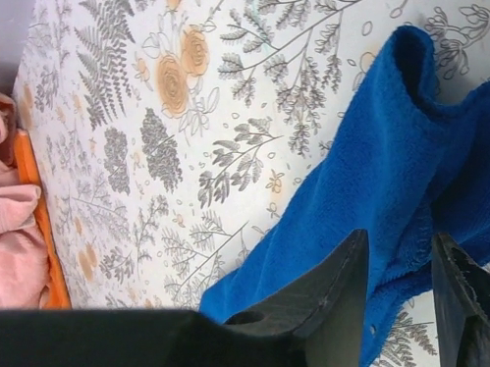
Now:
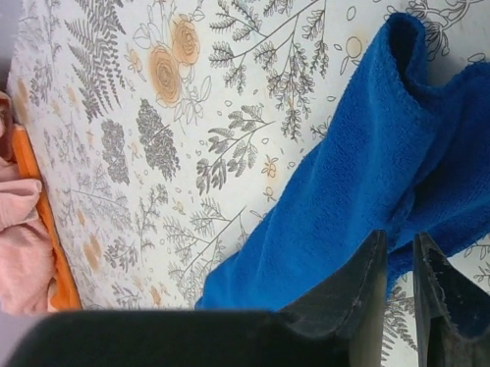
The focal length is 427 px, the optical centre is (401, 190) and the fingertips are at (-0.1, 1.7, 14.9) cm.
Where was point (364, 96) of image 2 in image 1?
[369, 109]
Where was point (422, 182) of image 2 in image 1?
[434, 201]
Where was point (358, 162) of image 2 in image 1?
[365, 177]
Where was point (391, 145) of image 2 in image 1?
[401, 161]
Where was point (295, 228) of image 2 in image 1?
[297, 246]
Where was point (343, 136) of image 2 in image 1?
[347, 150]
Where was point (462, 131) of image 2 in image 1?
[479, 152]
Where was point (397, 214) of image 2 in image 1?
[408, 234]
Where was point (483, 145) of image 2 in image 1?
out of view
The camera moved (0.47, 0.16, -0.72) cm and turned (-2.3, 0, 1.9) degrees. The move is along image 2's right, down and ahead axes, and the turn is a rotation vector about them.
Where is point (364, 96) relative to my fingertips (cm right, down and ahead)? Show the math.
Same point in image 1: (369, 109)
Lens distortion: small
With the camera's turn undone = (369, 109) rotated by (2.3, 0, -1.9) degrees = (366, 92)
Shift in y = 92 - 96 = -4 px, too small to triangulate
Estimated depth ~ 16.0 cm
Right of the camera = (x - centre x) * depth / focal length = (364 - 401) * 16.0 / 427 = -1.4 cm
Down from the camera = (y - centre y) * depth / focal length = (96 - 190) * 16.0 / 427 = -3.5 cm
Offset = (right, down, depth) - fingertips = (-1.4, -3.5, 16.0) - (-0.1, 1.7, 14.9) = (-1.3, -5.2, 1.1) cm
Between the fingers? no
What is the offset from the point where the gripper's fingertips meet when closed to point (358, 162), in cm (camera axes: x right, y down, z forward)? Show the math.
Same point in image 1: (365, 177)
Lens distortion: small
With the camera's turn undone = (365, 177) rotated by (2.3, 0, -1.9) degrees = (364, 161)
Shift in x = 364 - 358 = 6 px, too small to triangulate
Estimated depth ~ 16.8 cm
Right of the camera = (x - centre x) * depth / focal length = (358 - 401) * 16.8 / 427 = -1.7 cm
Down from the camera = (y - centre y) * depth / focal length = (162 - 190) * 16.8 / 427 = -1.1 cm
Offset = (right, down, depth) - fingertips = (-1.7, -1.1, 16.8) - (-0.1, 1.7, 14.9) = (-1.6, -2.8, 1.9) cm
Between the fingers? no
